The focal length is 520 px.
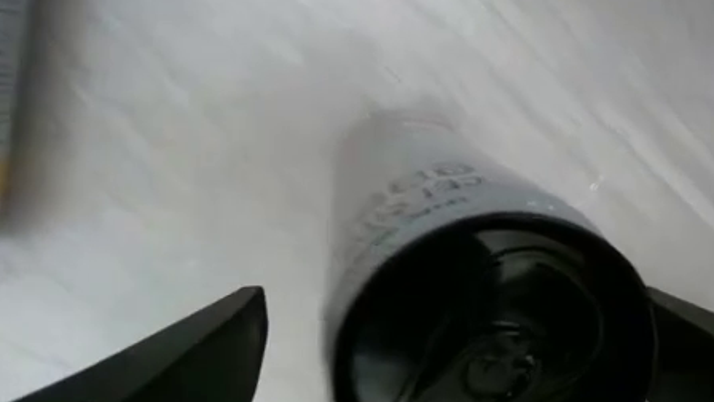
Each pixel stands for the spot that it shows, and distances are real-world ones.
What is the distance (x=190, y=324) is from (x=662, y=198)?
225 mm

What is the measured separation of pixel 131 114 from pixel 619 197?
21.6 cm

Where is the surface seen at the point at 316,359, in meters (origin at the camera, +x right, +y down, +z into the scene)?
(-0.019, 0.077, 0.249)

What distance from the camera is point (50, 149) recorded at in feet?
0.731

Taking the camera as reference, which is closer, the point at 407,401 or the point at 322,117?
the point at 407,401

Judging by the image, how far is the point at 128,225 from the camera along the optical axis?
23.1cm

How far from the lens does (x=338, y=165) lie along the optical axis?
22.6 cm

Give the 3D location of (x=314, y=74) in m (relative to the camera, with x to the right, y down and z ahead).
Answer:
(-0.017, -0.052, 0.217)

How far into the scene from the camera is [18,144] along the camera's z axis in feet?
0.729

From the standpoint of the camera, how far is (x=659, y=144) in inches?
8.86

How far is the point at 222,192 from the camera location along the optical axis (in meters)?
0.228

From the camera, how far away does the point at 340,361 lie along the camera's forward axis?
0.081m

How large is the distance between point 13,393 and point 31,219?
0.087 metres

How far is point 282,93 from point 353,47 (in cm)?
3.4

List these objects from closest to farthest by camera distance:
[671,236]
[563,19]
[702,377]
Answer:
[702,377]
[563,19]
[671,236]

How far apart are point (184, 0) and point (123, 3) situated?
0.023m

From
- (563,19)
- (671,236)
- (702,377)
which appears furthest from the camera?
(671,236)

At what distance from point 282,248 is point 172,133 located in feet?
0.217

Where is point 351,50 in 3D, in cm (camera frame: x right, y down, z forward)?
(-0.2, -6.1, 21.5)

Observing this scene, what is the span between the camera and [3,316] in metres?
0.241

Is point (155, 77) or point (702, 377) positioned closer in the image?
point (702, 377)

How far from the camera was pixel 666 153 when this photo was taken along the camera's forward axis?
226mm

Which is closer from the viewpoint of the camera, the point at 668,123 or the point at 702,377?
the point at 702,377
